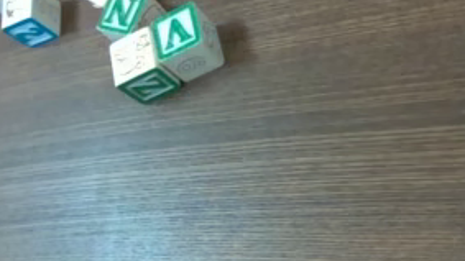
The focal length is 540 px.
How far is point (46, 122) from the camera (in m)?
0.38
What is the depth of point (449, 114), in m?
0.26
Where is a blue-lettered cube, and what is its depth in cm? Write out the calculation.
Location: (30, 4)
Edges: (2, 14), (59, 14)
Span in pixels = 59 - 2 = 57 px
True span ≈ 3.9 cm
Depth = focal length × true span / span in pixels = 540 × 3.9 / 57 = 36.9 cm
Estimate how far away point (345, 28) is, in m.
0.30
